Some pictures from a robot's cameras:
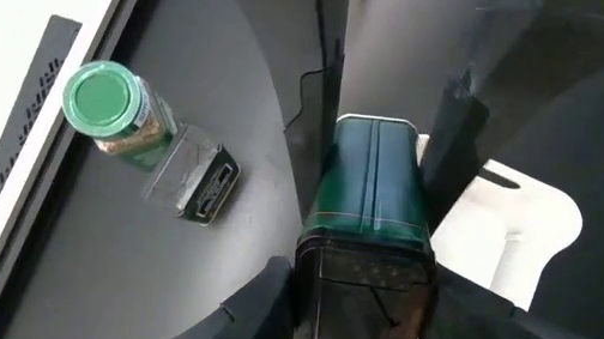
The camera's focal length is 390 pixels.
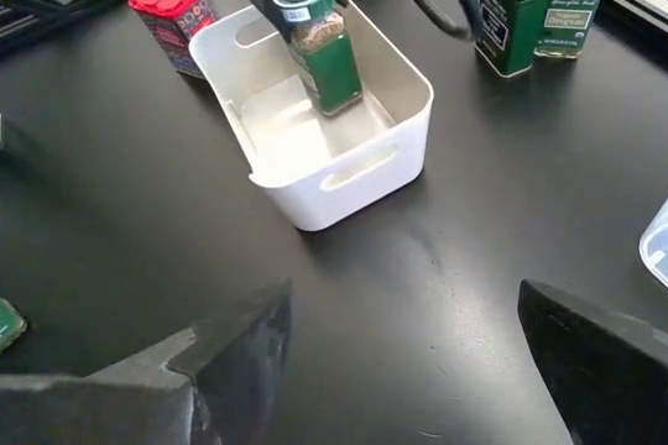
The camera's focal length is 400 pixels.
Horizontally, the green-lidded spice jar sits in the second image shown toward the right.
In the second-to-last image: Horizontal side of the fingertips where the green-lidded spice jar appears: left
